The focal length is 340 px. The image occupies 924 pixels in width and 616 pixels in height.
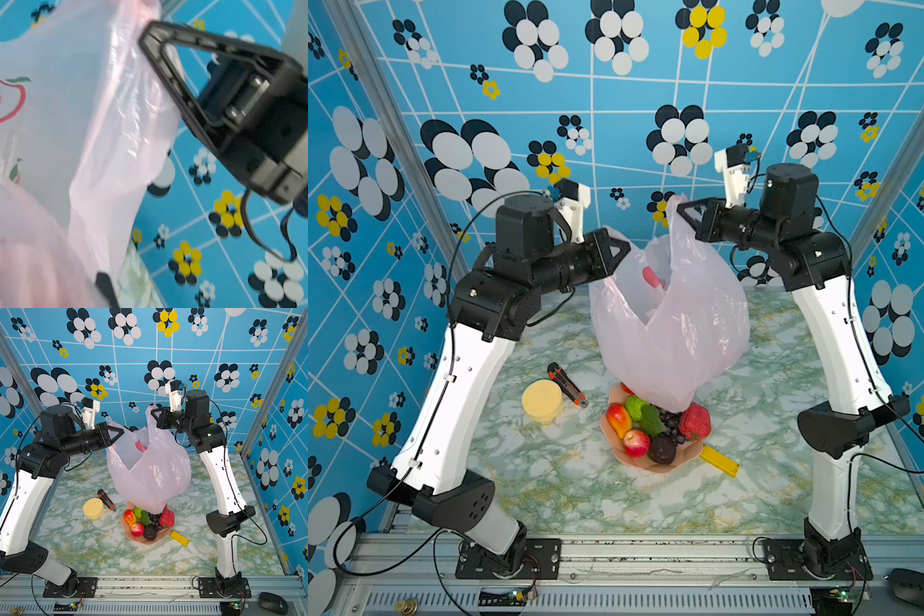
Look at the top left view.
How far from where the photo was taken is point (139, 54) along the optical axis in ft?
0.650

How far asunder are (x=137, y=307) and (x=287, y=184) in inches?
27.08

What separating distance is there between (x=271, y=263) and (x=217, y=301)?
0.156 m

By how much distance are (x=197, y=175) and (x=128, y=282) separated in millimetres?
275

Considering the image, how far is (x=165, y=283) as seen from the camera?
938mm

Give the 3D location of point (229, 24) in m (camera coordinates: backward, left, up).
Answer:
(-0.764, -0.160, 0.267)

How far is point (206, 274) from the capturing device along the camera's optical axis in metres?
0.881

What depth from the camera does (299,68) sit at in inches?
8.14

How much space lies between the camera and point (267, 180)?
202mm

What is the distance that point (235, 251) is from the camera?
84.0 cm

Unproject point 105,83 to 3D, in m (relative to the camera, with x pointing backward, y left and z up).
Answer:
(-0.186, 0.027, 0.037)

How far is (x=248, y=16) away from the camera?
74.3cm

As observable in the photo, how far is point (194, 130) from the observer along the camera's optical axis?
0.222m

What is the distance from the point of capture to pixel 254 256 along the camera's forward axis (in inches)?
32.34

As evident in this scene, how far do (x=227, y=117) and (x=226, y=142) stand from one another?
1.4cm

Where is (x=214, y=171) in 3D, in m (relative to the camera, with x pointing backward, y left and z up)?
(-0.838, -0.127, -0.031)
